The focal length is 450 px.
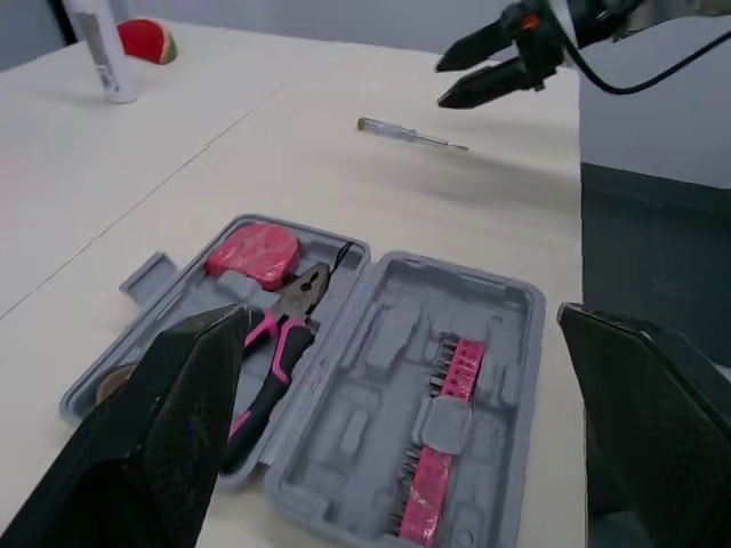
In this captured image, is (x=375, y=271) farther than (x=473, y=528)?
Yes

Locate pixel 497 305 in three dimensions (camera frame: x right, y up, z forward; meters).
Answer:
(0.092, -0.021, 0.318)

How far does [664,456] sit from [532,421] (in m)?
0.214

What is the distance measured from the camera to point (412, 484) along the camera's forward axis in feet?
0.732

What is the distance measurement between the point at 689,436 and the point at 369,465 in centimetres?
19.6

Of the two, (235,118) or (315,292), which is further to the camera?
(235,118)

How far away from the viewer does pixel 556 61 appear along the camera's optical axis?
35.1 cm

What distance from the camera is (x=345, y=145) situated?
0.493 metres

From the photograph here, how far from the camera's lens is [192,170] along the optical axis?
459 millimetres

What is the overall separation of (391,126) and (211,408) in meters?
0.480

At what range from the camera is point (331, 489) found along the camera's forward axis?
226 millimetres

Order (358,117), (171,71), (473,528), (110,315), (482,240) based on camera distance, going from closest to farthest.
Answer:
(473,528) → (110,315) → (482,240) → (358,117) → (171,71)

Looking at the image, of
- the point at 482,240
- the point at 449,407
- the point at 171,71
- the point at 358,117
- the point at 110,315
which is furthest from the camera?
the point at 171,71

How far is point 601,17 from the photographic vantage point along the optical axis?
13.46 inches

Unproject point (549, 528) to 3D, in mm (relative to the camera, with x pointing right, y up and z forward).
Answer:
(93, -128, 226)

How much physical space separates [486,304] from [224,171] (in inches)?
11.68

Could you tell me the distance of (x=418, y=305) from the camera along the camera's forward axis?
1.013ft

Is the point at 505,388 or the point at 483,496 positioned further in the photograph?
the point at 505,388

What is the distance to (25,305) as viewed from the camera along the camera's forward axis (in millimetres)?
323

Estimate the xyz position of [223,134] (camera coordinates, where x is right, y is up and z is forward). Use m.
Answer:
(-0.166, 0.164, 0.517)

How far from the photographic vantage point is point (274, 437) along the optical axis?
0.773ft

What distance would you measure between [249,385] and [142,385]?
0.212 metres

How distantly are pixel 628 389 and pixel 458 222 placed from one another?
33.2cm
